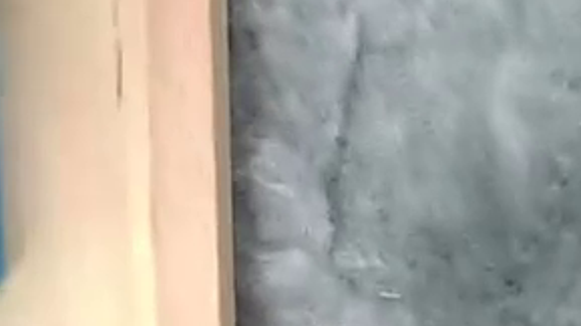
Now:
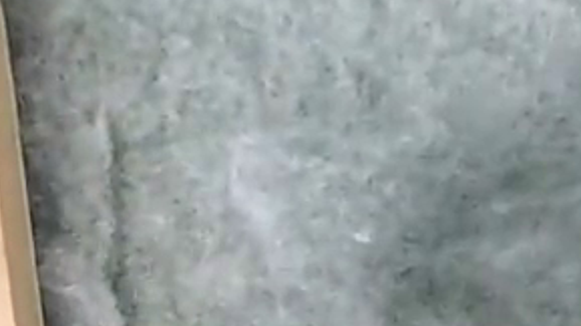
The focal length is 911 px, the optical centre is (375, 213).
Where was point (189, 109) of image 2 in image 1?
[445, 22]
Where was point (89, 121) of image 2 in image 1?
[339, 15]
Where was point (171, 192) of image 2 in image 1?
[409, 105]
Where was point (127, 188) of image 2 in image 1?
[360, 93]
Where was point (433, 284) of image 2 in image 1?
out of view
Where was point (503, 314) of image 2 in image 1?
out of view
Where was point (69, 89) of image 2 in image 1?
out of view
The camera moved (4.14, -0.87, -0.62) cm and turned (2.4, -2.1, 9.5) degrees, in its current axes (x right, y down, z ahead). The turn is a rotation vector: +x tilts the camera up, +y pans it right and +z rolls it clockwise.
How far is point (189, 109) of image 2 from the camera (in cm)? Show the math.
Same point in image 1: (445, 22)
Lens distortion: small
Corrected for the turn = (445, 22) rotated by (-2.4, 2.1, -9.5) degrees = (449, 49)
Shift in x = 449 - 189 = 260 px
Pixels from centre = 449 - 375 = 74 px
Depth = (focal length · move right - pixels from centre · move ahead) / shift = (911 · 4.14 - 74 · (-0.62)) / 260 = (3771.54 - (-45.88)) / 260 = 3817.42 / 260 = 14.7 cm
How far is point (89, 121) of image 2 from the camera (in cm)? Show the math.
Same point in image 1: (339, 15)
Lens distortion: small
Corrected for the turn = (339, 15) rotated by (-2.4, 2.1, -9.5) degrees = (344, 61)
Shift in x = 344 - 89 = 255 px
Pixels from centre = 344 - 375 = -31 px
Depth = (focal length · move right - pixels from centre · move ahead) / shift = (911 · 4.14 - (-31) · (-0.62)) / 255 = (3771.54 - 19.22) / 255 = 3752.32 / 255 = 14.7 cm
